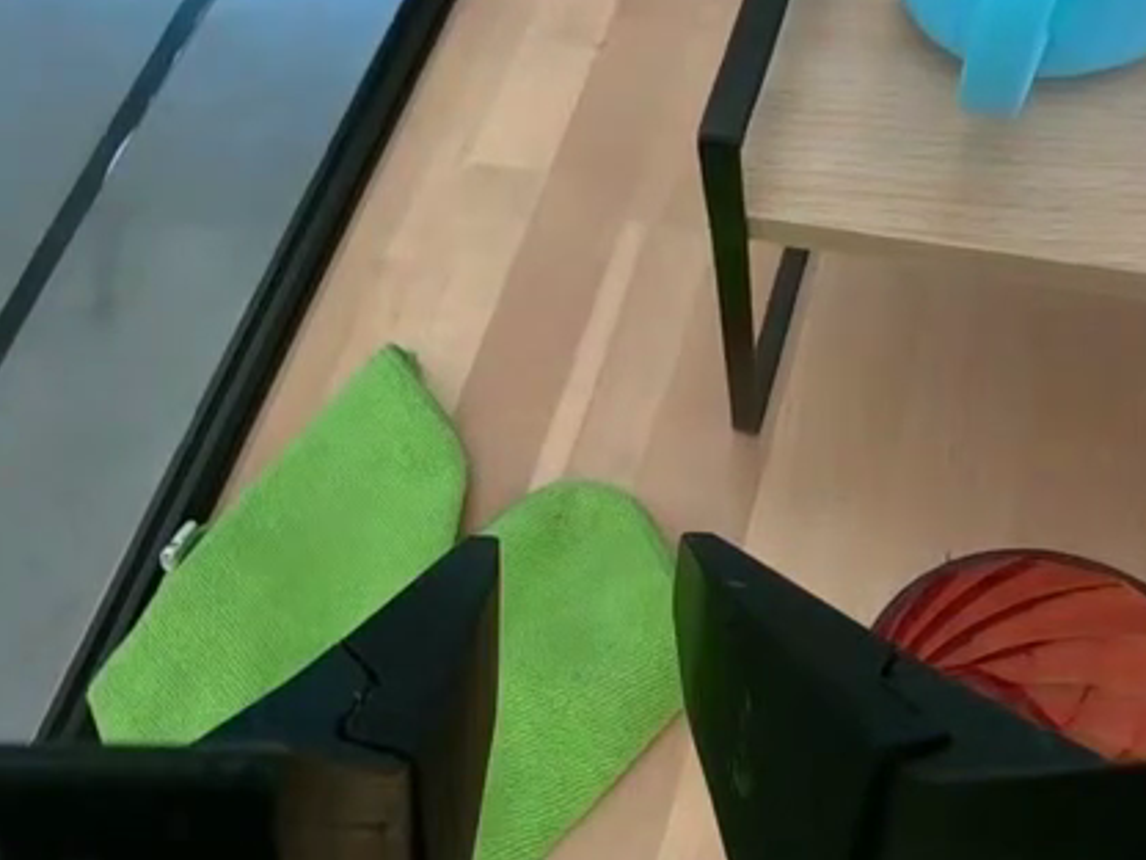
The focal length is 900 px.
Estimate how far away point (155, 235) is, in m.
1.861
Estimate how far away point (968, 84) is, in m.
0.207
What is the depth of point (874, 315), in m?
0.391
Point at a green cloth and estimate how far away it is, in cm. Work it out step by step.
Position in the image: (588, 627)
Opposite edges: (574, 821), (590, 483)
Apparent span = sqrt((590 - 574)**2 + (821 - 483)**2) = 338 px
True span ~ 13.1 cm
Distance from the camera = focal length * true span / apparent span = 900 * 13.1 / 338 = 34.9 cm
